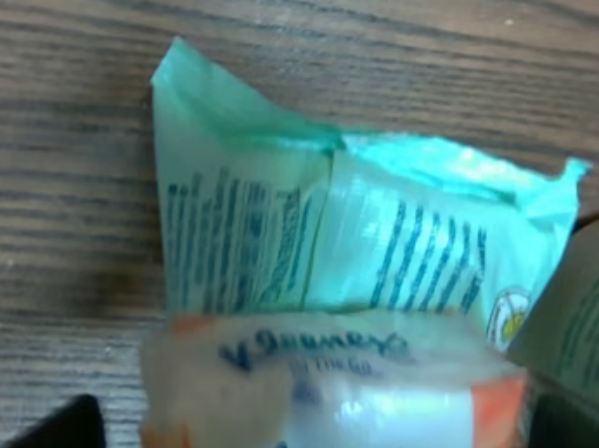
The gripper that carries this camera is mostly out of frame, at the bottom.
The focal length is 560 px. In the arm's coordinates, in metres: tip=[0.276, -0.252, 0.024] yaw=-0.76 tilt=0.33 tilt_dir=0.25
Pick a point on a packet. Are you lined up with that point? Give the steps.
Packet: pixel (329, 218)
Where the gripper would land: (300, 427)
Offset right in the image ≈ 0.004 m
Offset up in the image ≈ 0.036 m
Image right, in the arm's axes = (cos(yaw), sin(yaw)) = (cos(-0.76), sin(-0.76)) = (0.725, -0.689)
Image up, in the arm's axes = (-sin(yaw), cos(yaw)) = (0.689, 0.725)
Move = offset right × image right + offset up × image up = 0.004 × (0.725, -0.689) + 0.036 × (0.689, 0.725) = (0.028, 0.023) m
Goal = tip + move = (0.276, -0.252) + (0.028, 0.023) = (0.304, -0.229) m
Distance to move = √(0.028² + 0.023²) = 0.036 m
Lined up (within 0.02 m)? 0.036 ≥ 0.02, so no
